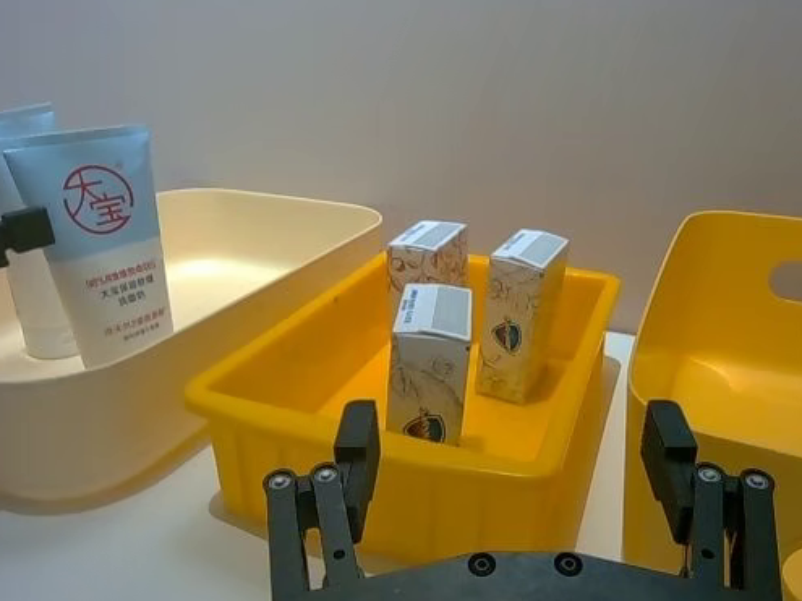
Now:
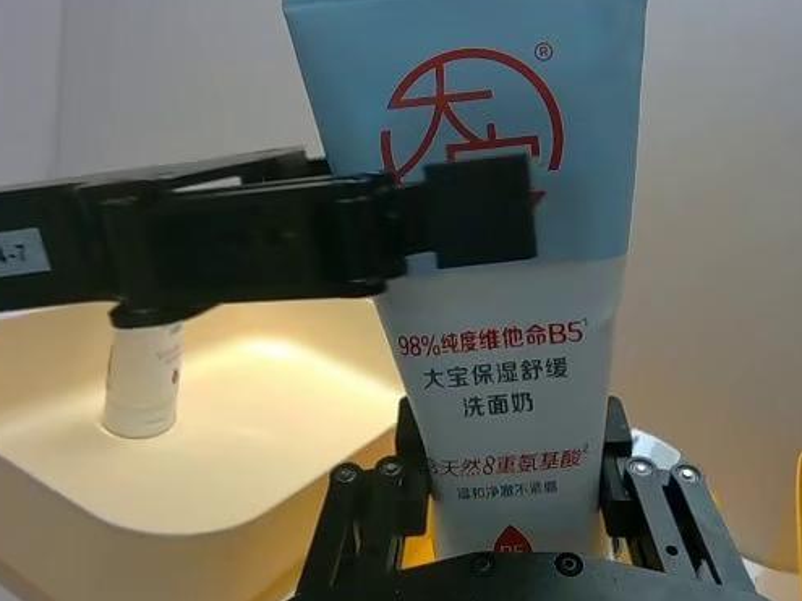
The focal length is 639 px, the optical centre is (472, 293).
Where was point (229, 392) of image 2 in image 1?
hidden
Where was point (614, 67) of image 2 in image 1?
moved
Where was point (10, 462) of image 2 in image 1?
out of view
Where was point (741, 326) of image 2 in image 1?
[616, 111]
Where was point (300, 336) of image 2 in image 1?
[221, 248]
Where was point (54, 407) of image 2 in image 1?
out of view
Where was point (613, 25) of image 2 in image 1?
moved
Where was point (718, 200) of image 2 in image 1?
out of view
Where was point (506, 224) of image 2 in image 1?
moved
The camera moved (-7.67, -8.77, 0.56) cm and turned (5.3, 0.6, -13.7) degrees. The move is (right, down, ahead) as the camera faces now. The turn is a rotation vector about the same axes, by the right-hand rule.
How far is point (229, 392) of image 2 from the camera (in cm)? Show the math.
In image 1: hidden, so can't triangulate
Depth by eye: about 54.1 cm
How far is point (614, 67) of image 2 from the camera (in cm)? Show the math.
In image 1: it moved, so can't triangulate
Depth by eye: about 12.6 cm
